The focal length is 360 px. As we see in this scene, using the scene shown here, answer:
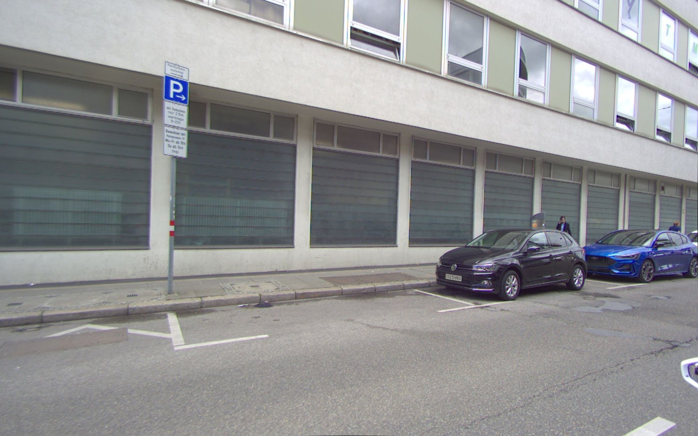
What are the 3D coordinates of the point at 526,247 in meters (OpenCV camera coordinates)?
(3.71, 0.56, 7.59)

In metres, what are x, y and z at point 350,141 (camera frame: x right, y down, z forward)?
(-0.05, -2.73, 12.87)

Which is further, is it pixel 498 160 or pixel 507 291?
pixel 498 160

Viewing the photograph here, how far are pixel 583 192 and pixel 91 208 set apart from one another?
60.4ft

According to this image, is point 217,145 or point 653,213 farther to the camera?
point 653,213

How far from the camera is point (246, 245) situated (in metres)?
8.94

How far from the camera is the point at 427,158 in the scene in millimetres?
11796

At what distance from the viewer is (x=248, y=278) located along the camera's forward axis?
25.9 feet

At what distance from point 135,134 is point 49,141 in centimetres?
149

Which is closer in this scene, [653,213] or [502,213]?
[502,213]

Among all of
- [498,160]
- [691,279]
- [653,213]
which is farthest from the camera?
[653,213]

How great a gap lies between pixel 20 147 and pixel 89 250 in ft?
7.32

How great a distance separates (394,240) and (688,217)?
22.6 meters

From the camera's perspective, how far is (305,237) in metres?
9.71

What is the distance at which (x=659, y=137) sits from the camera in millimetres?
18277

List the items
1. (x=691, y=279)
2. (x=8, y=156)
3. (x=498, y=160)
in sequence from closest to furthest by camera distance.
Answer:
(x=8, y=156), (x=691, y=279), (x=498, y=160)

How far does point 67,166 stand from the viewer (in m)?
7.23

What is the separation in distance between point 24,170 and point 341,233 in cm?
708

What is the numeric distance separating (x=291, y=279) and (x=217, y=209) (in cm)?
255

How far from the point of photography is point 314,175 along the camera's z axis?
9834 mm

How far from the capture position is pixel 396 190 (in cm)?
1118

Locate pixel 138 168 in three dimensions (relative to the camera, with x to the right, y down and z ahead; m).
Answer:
(-4.66, -1.10, 7.81)

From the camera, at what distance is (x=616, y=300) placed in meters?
7.15
